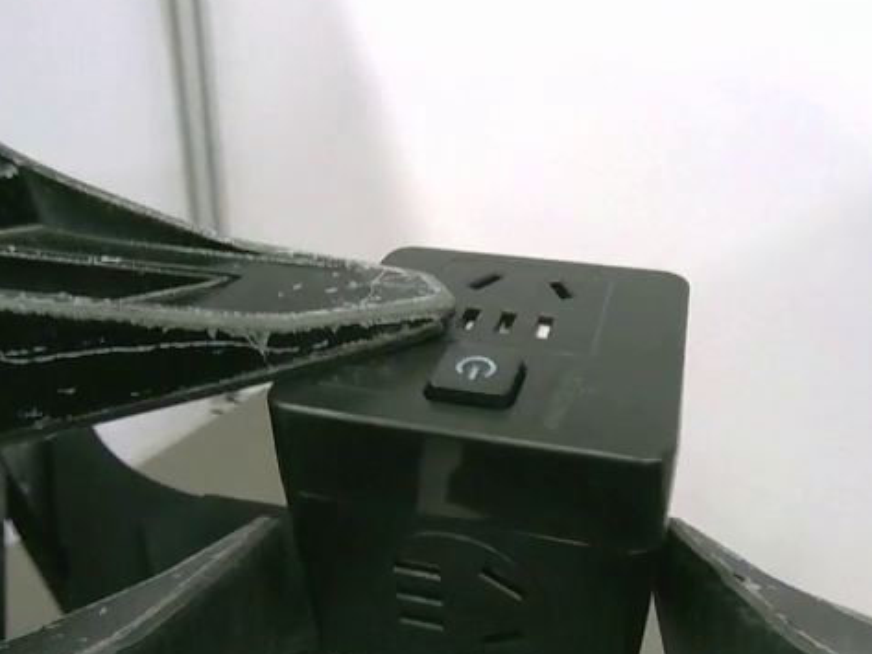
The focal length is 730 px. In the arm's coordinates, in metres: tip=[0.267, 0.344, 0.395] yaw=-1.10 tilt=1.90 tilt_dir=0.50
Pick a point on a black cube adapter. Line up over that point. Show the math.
Black cube adapter: pixel (478, 476)
Spot straight below the gripper: (466, 533)
Gap right in the image ≈ -0.001 m
Gap up in the image ≈ -0.035 m (measured parallel to the ground, though from here the point appears above the landing spot)
Image right, in the arm's axes = (cos(yaw), sin(yaw)) = (cos(-1.10), sin(-1.10)) = (0.454, -0.891)
Image up, in the arm's axes = (-sin(yaw), cos(yaw)) = (0.891, 0.454)
Move = gap right × image right + gap up × image up = -0.001 × (0.454, -0.891) + (-0.035) × (0.891, 0.454) = (-0.032, -0.015) m
Goal = tip + move = (0.267, 0.344) + (-0.032, -0.015) = (0.235, 0.329) m
Length of the move = √((-0.032)² + (-0.015)²) = 0.035 m
Lined up already (within 0.02 m)? 0.035 ≥ 0.02, so no
